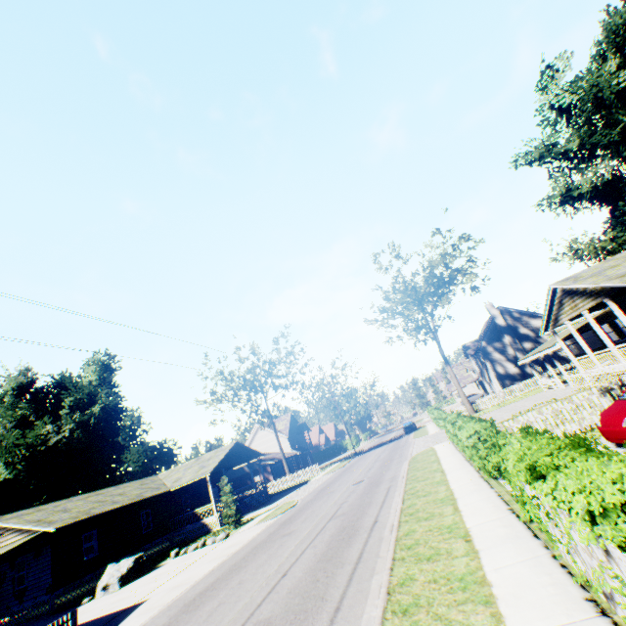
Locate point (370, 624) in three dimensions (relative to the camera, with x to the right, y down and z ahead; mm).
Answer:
(1038, 5649, 5676)

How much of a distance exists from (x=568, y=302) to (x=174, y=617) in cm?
2492

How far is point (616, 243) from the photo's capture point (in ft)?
142

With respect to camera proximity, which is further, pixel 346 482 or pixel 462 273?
pixel 462 273

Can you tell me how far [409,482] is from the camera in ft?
48.7

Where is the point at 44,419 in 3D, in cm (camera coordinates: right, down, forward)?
(-3265, 1291, 3806)

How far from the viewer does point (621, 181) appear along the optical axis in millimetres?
41156

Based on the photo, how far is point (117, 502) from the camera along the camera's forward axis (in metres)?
24.8

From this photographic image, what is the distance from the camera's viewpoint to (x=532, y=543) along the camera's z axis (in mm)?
5914

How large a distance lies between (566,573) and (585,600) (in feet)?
2.27

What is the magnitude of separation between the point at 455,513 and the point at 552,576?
14.3 feet

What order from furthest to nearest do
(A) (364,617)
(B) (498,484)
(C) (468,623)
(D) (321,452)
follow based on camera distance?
1. (D) (321,452)
2. (B) (498,484)
3. (A) (364,617)
4. (C) (468,623)

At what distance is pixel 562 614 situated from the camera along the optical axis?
13.3 ft

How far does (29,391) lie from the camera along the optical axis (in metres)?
43.6

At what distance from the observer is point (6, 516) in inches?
869

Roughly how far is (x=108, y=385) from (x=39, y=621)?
33.6m

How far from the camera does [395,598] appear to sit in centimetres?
593

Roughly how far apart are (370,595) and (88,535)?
121 feet

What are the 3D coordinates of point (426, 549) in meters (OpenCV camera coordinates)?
(2.69, 5.58, 7.39)

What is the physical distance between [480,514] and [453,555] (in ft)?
6.49

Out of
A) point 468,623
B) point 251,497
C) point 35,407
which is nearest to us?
point 468,623

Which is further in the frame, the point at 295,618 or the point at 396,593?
the point at 295,618
